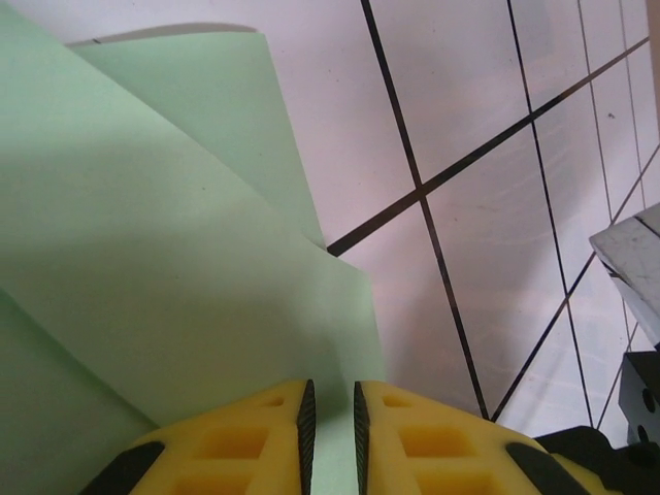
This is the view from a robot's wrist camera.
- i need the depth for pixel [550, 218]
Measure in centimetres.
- About 20.7cm.
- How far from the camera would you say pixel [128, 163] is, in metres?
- Pixel [128, 163] sits about 0.072m away.
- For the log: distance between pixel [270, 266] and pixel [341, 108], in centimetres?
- Looks like 4.8cm.
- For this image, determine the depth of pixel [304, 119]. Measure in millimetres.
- Pixel [304, 119] sits about 102mm away.
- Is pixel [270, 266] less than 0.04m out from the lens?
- no
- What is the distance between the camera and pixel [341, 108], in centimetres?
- Depth: 11.0cm.
